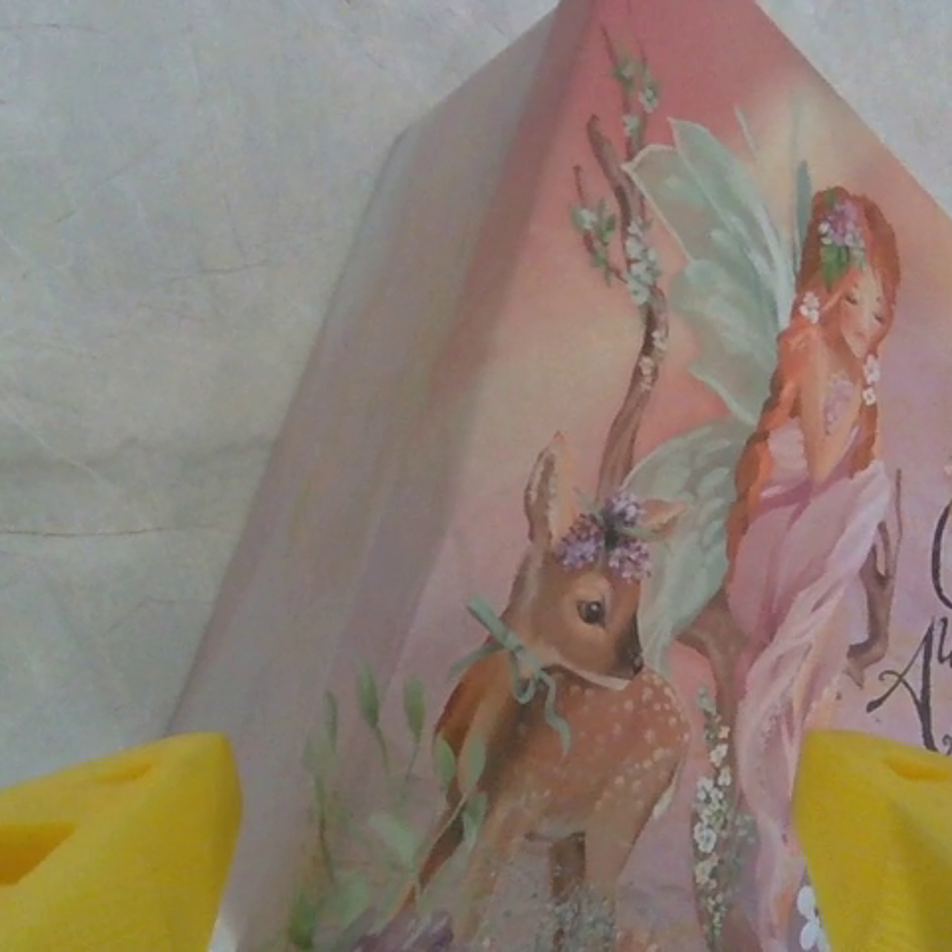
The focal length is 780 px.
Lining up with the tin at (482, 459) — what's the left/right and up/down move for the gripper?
Left: 0.4 cm and up: 2.9 cm

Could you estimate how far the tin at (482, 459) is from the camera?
10.5 cm

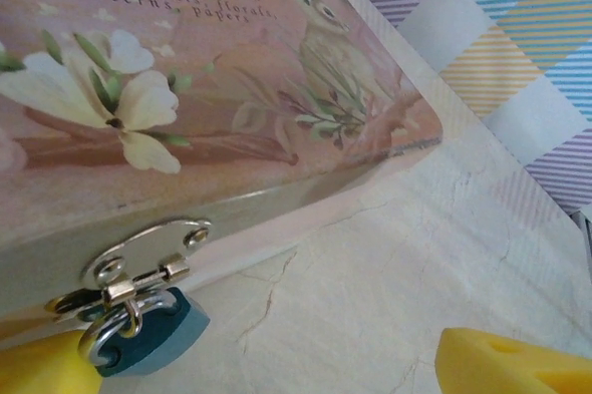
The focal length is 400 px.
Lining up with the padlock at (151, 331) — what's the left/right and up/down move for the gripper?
Left: 2.7 cm and up: 0.6 cm

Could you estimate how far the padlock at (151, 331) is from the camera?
9.0 cm

